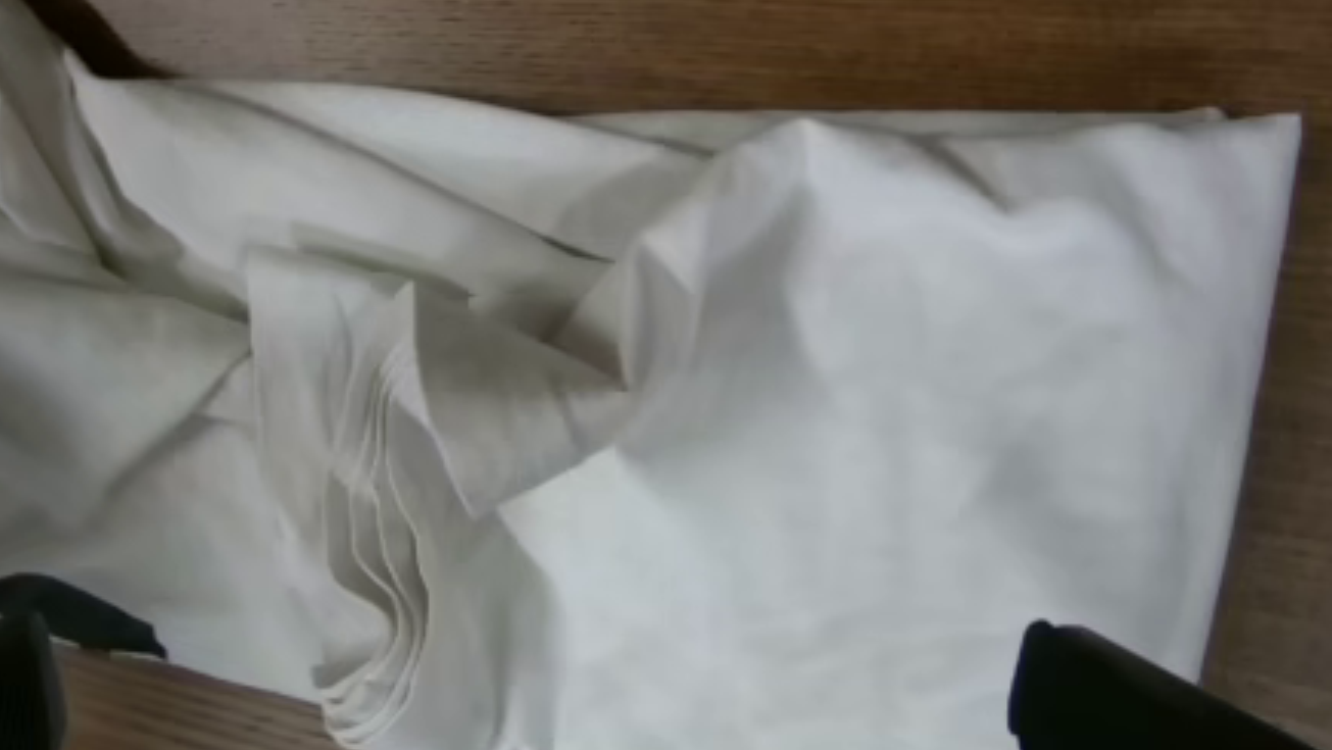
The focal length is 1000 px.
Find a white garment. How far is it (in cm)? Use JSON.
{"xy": [760, 399], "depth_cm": 21.4}
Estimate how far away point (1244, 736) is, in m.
0.07
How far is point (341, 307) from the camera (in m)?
0.24
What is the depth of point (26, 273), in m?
0.27
